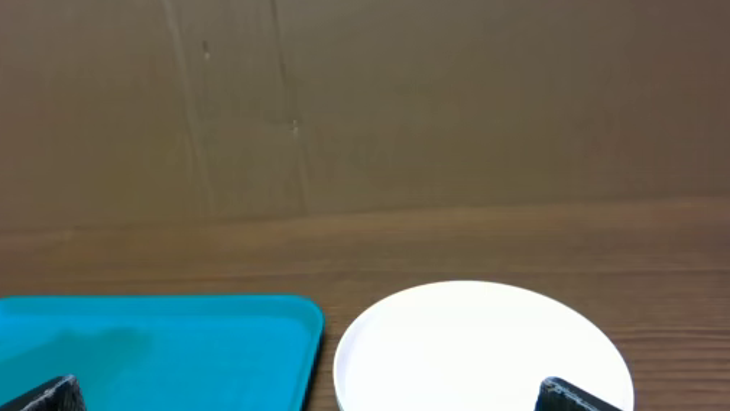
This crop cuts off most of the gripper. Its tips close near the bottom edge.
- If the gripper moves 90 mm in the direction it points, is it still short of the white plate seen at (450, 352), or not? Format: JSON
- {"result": true}
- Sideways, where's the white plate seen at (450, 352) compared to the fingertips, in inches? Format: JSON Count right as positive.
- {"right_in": 4.2}
